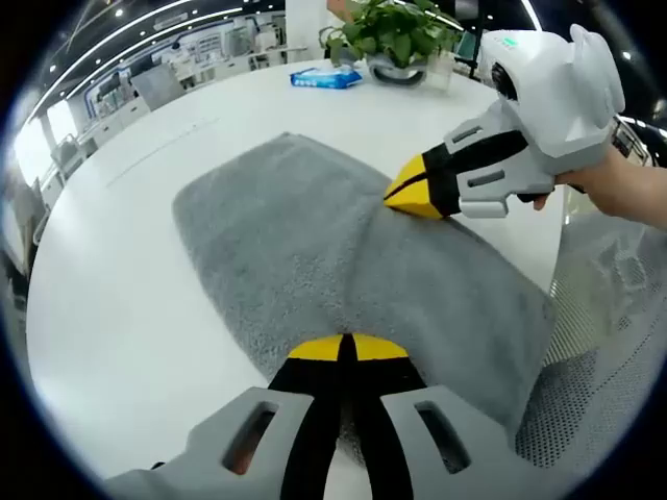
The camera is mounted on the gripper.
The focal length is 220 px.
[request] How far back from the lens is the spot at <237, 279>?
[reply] 0.139 m
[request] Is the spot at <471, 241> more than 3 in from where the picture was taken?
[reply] Yep
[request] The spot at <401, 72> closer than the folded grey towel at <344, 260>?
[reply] Nope
